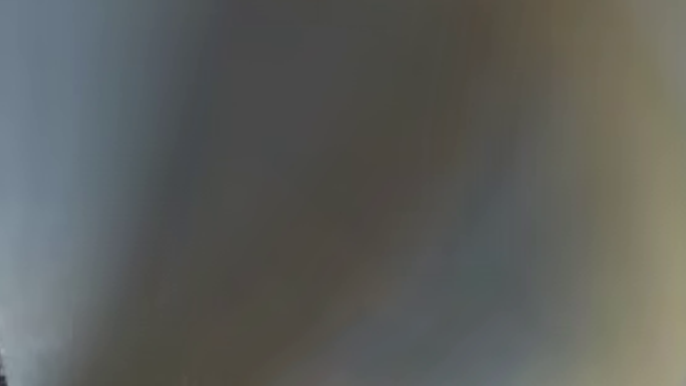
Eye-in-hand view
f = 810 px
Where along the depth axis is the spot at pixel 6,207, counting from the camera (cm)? 7.0 centimetres
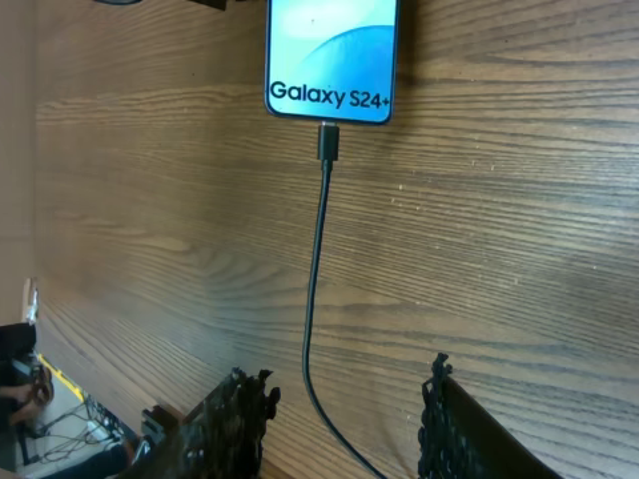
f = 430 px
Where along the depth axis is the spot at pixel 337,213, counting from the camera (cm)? 33.7 centimetres
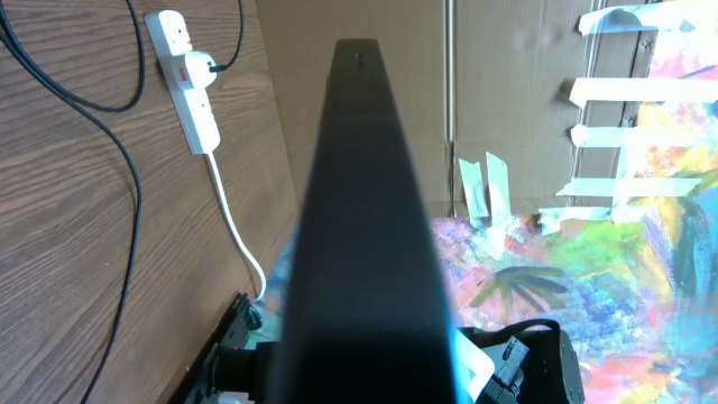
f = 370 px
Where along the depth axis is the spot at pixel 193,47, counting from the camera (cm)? 60.0 centimetres
